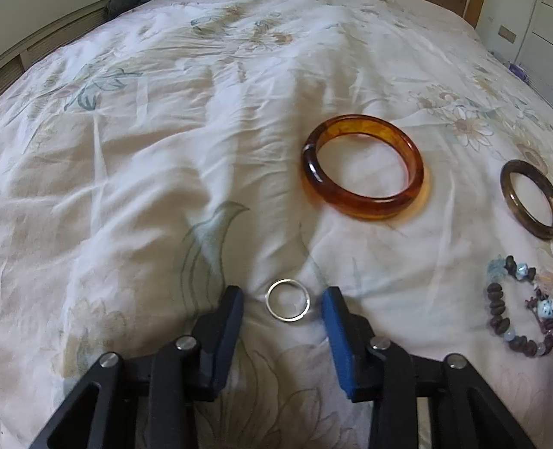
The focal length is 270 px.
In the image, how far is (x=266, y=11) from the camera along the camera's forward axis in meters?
0.432

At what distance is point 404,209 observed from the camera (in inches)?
5.44

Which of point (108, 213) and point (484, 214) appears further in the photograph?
point (484, 214)

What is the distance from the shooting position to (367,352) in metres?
0.073

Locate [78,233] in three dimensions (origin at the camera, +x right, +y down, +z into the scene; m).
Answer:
(-0.101, 0.005, 0.107)

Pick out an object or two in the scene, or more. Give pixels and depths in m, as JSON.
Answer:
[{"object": "bedspread", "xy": [159, 150], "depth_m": 0.135}]

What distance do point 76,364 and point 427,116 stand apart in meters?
0.285

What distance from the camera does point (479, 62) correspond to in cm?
44.9

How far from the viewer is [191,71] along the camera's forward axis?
0.200 meters

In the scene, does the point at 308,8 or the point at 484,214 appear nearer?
the point at 484,214

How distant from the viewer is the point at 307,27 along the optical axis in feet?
1.068

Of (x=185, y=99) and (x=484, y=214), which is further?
(x=185, y=99)

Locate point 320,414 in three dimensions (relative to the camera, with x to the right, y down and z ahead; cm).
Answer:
(1.7, 7.4, 8.3)

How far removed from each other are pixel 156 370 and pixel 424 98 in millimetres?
296

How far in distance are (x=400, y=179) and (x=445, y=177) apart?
0.039 meters

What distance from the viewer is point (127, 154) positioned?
0.451 ft

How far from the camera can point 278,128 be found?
14.2 cm

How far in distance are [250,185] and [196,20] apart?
1.203ft
